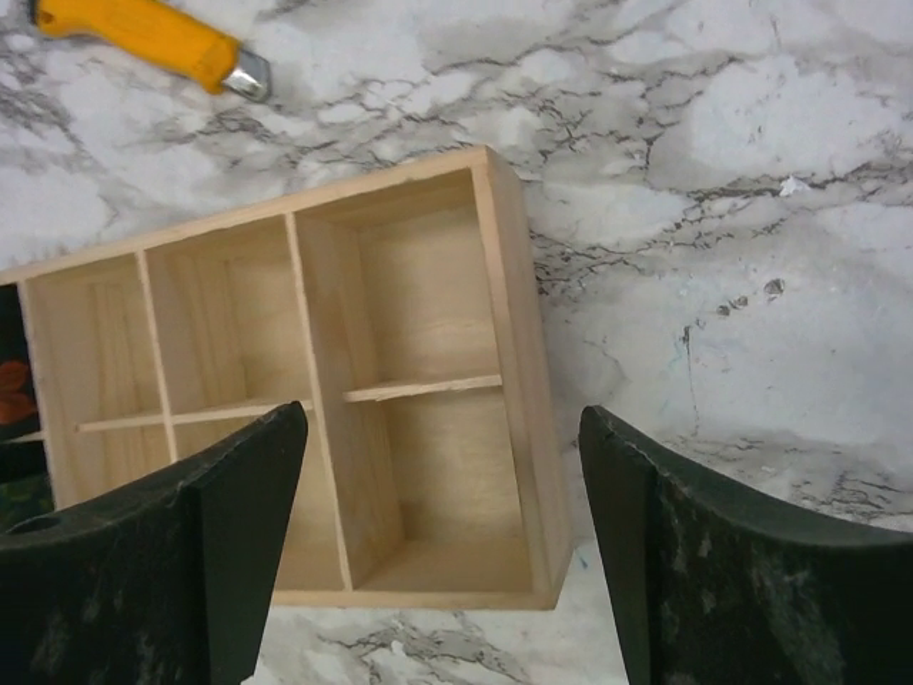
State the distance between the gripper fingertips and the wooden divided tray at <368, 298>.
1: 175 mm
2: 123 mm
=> 2
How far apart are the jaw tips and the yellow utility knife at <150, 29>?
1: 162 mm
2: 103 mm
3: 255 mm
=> 3
